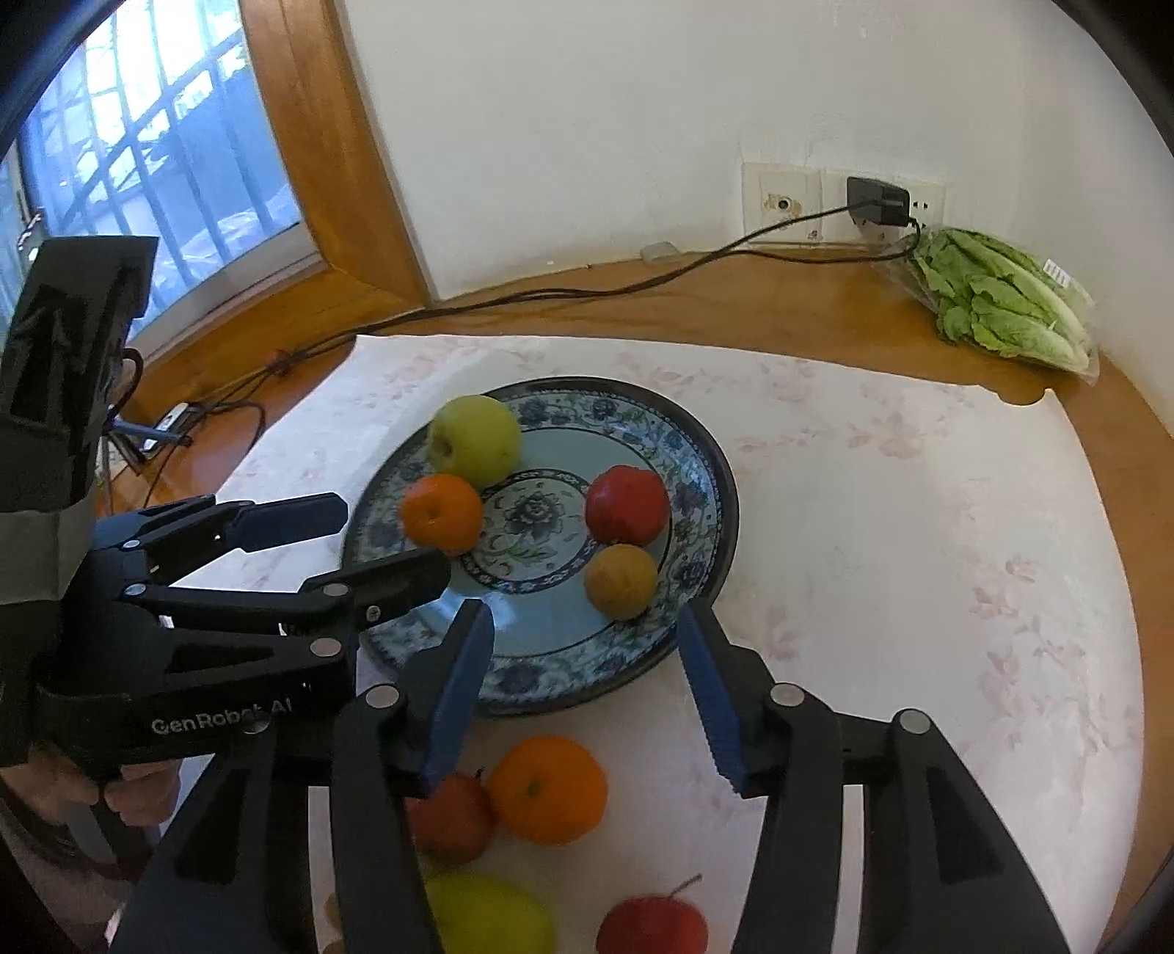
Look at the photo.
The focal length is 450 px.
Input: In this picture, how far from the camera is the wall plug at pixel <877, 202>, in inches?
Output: 11.3 in
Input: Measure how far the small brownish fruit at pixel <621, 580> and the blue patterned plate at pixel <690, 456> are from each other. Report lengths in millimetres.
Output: 75 mm
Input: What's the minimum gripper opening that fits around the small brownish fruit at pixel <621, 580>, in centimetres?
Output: 2.6 cm
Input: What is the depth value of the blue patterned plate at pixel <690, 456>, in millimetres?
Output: 199 mm
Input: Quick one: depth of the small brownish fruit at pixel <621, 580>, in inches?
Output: 5.9 in
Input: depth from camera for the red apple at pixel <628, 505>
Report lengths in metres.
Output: 0.165 m
